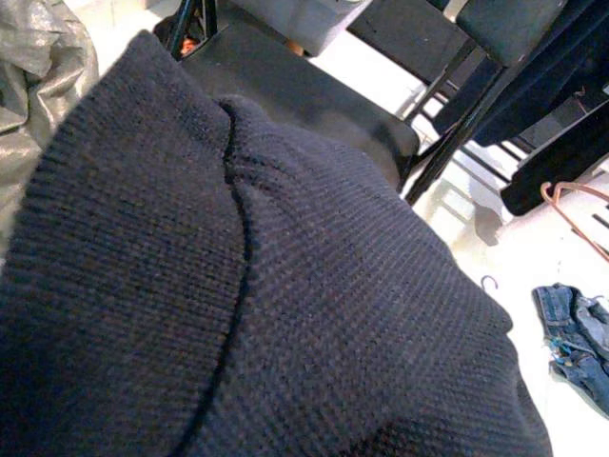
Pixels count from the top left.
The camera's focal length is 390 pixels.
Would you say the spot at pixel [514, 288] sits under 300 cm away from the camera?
Yes.
